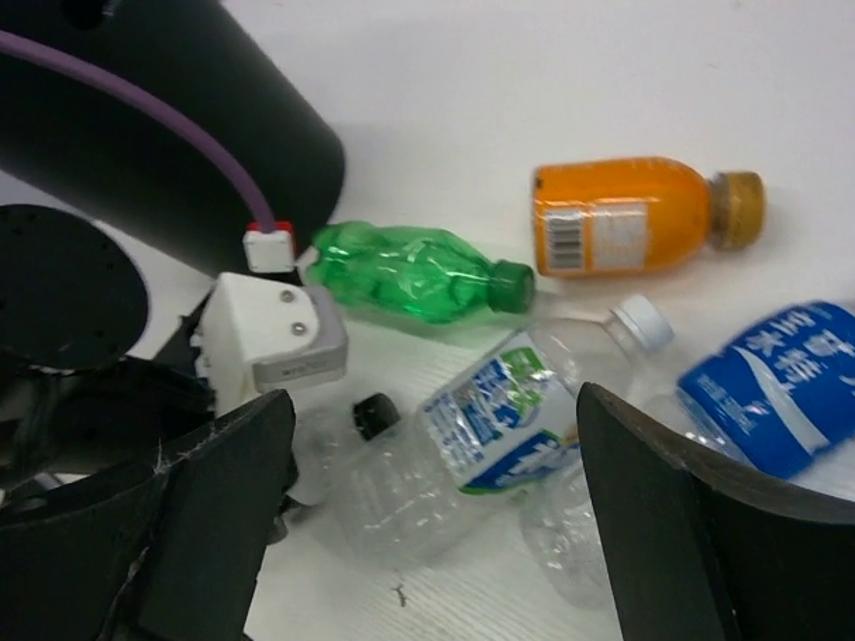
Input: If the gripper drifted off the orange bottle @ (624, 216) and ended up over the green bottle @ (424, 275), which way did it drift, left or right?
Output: left
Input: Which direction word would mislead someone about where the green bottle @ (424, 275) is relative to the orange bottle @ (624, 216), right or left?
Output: right
